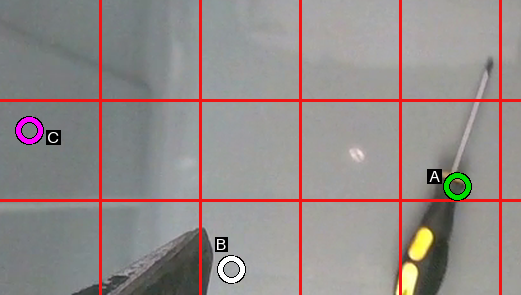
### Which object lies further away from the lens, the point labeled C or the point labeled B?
point labeled B

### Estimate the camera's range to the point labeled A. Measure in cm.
31

